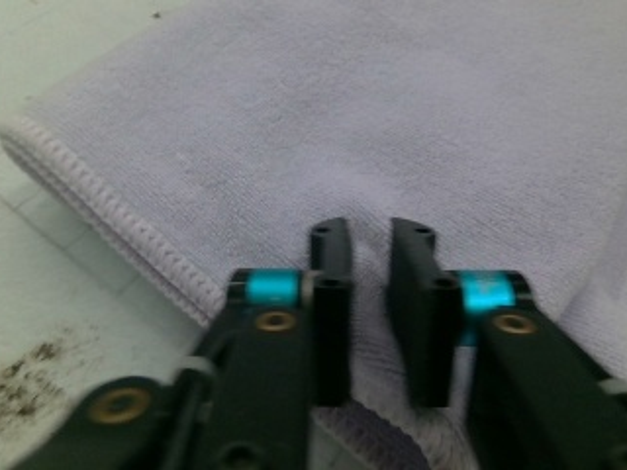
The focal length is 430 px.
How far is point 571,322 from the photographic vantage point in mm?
99

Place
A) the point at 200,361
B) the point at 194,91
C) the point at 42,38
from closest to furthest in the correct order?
1. the point at 200,361
2. the point at 194,91
3. the point at 42,38

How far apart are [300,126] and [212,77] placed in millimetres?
32

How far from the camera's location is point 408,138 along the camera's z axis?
0.132 metres

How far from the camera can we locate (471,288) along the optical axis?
7.7 centimetres

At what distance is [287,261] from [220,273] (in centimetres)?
1.5

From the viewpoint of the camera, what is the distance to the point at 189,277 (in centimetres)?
9.2

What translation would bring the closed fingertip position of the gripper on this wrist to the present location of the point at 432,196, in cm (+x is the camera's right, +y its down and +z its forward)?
(1.9, -1.8, 0.3)

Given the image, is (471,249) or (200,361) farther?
(471,249)

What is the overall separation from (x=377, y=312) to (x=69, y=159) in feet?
0.259

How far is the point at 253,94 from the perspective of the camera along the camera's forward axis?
132 millimetres

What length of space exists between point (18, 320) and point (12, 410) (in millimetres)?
23

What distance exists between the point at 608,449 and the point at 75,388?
0.358 feet

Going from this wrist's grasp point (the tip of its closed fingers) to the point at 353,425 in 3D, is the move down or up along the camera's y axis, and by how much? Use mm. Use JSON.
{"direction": "down", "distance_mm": 30}

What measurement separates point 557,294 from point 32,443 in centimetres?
12.6

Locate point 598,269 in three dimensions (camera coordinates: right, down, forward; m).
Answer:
(0.078, 0.009, 0.112)

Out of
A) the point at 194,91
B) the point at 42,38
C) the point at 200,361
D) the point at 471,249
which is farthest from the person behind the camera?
the point at 42,38

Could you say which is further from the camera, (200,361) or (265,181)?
(265,181)

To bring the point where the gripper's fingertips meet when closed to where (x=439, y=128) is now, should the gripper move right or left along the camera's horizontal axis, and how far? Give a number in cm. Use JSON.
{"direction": "right", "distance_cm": 2.8}

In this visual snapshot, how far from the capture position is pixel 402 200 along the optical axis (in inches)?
4.46

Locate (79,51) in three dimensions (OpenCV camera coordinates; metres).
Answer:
(-0.094, -0.074, 0.173)

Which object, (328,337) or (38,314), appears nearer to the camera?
(328,337)

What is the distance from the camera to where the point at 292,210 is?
0.106 meters

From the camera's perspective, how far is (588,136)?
0.475 feet

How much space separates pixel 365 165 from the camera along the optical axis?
12.1 centimetres

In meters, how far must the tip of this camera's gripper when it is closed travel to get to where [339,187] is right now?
0.021

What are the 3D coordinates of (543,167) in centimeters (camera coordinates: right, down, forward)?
(7.1, -2.1, 12.9)
